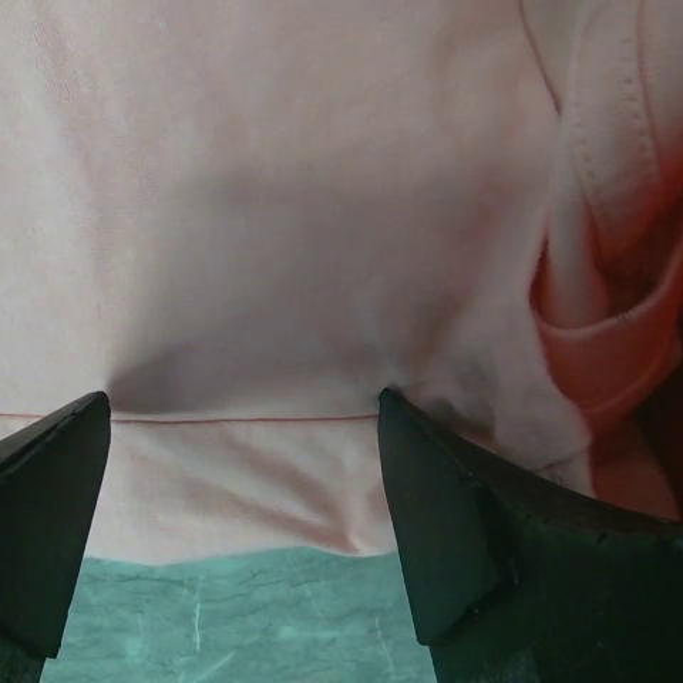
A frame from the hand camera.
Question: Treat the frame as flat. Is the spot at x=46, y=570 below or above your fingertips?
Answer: below

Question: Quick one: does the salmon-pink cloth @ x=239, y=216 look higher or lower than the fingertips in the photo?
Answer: higher

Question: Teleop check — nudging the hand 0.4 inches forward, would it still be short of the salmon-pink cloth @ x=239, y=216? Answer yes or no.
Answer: yes

